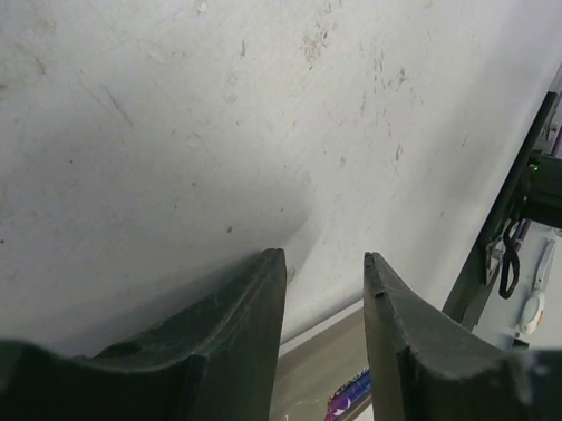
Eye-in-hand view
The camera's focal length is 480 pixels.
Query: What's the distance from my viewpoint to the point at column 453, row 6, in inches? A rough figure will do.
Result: 8
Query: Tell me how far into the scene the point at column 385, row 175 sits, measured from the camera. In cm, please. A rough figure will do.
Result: 20
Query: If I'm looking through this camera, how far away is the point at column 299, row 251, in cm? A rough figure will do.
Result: 17
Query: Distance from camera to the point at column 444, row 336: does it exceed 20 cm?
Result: no
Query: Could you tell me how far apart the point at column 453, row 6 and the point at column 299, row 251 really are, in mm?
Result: 135
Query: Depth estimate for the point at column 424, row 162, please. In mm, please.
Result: 232
